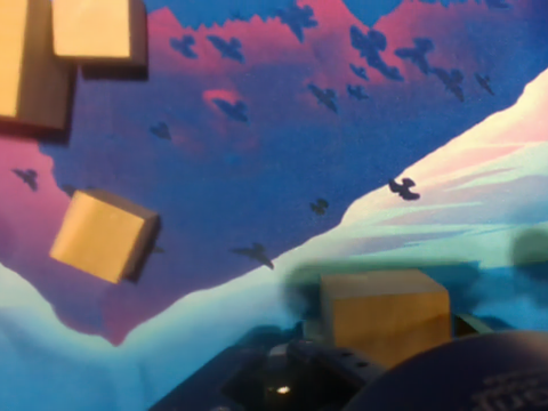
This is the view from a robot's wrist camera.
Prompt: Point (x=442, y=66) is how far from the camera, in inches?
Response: Estimated at 9.6 inches.

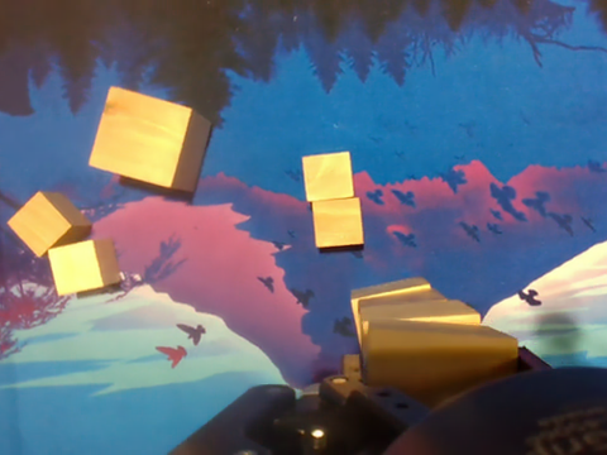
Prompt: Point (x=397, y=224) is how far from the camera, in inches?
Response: Estimated at 15.1 inches.

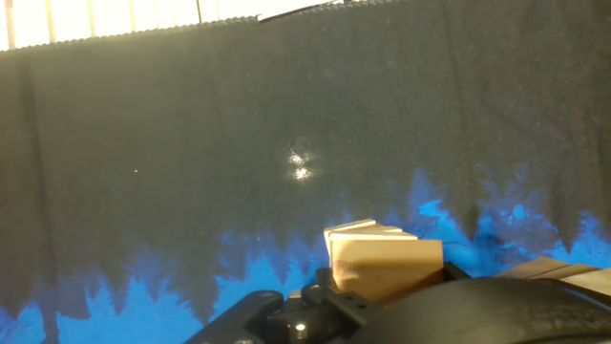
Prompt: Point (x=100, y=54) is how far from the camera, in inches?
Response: Estimated at 18.1 inches.

